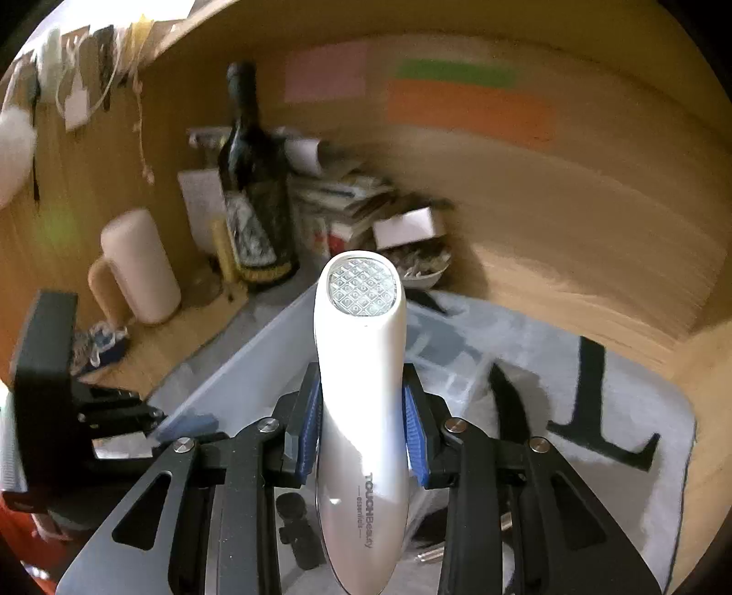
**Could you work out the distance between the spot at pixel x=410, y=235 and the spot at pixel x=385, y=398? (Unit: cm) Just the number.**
25.0

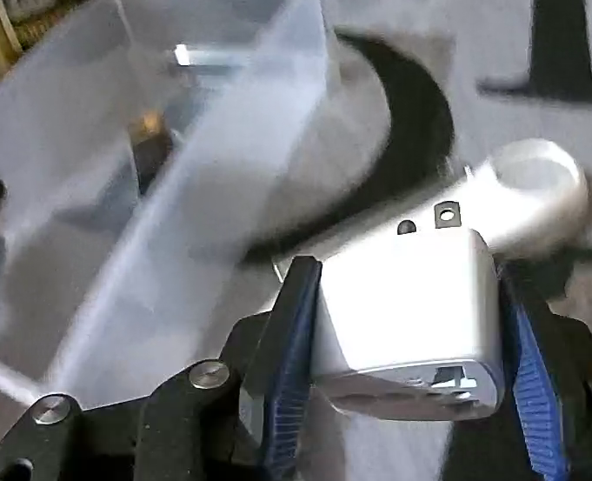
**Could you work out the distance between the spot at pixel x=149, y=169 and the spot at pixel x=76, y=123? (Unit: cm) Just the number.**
8.3

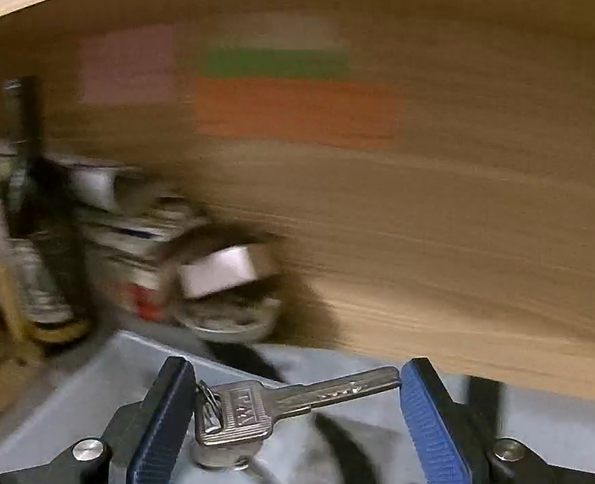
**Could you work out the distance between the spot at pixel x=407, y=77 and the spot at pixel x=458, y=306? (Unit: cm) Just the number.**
23.0

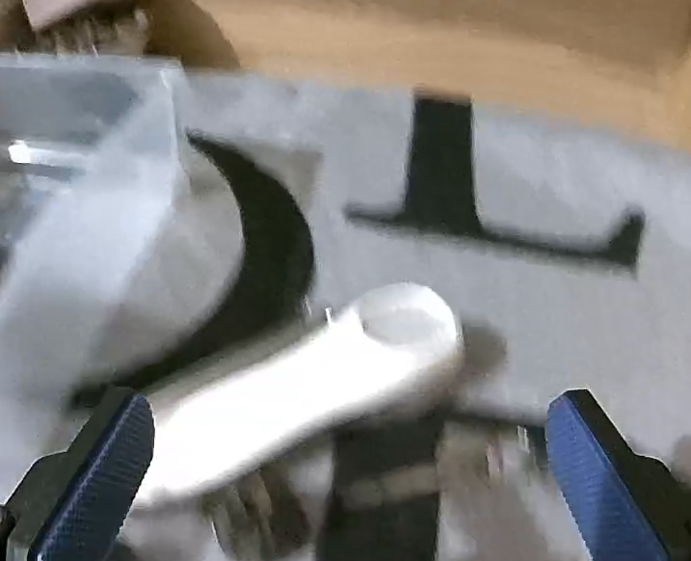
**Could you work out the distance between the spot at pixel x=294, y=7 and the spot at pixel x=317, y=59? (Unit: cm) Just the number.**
4.7

